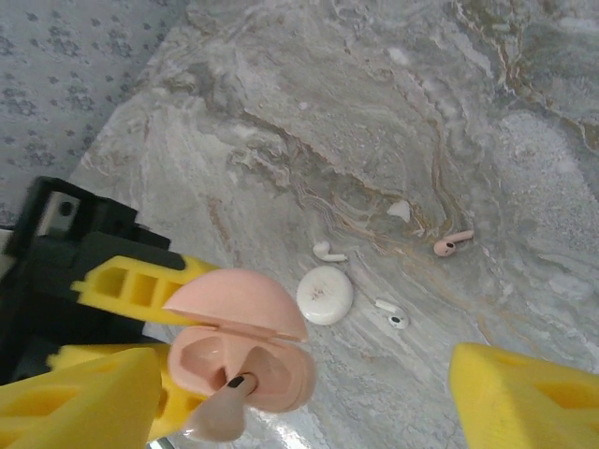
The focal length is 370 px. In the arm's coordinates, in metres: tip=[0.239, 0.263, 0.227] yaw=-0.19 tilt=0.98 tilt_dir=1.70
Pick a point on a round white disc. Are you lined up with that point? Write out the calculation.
Round white disc: at (325, 295)
Spot straight below the gripper: (431, 389)
Error right in the image: about -0.069 m
Error up in the image: about 0.073 m
Image right, in the arm's axes = (cos(yaw), sin(yaw)) = (cos(-0.19), sin(-0.19)) = (0.982, -0.189)
Image up, in the arm's axes = (-sin(yaw), cos(yaw)) = (0.189, 0.982)
Move = error right * image right + error up * image up = -0.069 * (0.982, -0.189) + 0.073 * (0.189, 0.982) = (-0.054, 0.085) m
Goal = tip + move = (0.239, 0.263) + (-0.054, 0.085) = (0.185, 0.348) m
Distance to move = sqrt((-0.054)^2 + 0.085^2) = 0.101 m
Lined up (within 0.02 m)? 0.101 >= 0.02, so no
